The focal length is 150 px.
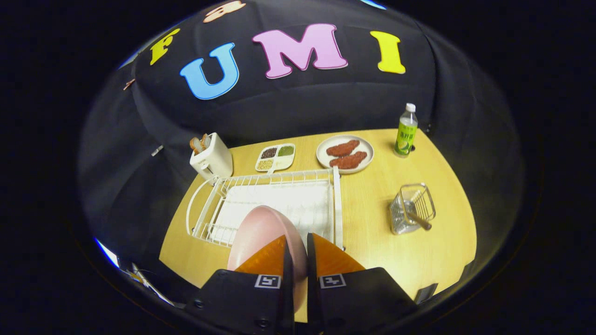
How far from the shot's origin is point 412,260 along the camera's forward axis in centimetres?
21.5

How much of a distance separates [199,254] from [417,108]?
1.24 metres

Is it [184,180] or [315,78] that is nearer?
[315,78]

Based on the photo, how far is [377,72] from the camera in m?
0.47

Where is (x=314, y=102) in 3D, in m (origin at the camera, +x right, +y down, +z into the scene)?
(0.054, -0.364, 0.612)

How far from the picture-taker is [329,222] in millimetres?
353

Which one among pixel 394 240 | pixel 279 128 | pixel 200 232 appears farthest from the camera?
pixel 279 128

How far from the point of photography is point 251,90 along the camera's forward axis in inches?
21.65

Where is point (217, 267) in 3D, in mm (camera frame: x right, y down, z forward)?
(-236, 302, 295)

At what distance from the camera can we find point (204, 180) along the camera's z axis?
2.060 feet

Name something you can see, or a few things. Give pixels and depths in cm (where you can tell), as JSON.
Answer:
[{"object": "dish rack", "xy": [274, 195], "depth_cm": 46.1}, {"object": "pink plate", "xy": [261, 232]}, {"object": "basket", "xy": [411, 207], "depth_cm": 30.5}]

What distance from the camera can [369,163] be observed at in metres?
0.45

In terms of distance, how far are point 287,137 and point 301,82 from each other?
334 millimetres

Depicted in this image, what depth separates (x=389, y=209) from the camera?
338 millimetres

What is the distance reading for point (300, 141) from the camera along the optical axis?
684 millimetres

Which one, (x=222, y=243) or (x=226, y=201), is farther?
(x=226, y=201)

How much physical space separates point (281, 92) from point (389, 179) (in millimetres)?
575

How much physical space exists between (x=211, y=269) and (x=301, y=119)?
2.509 ft
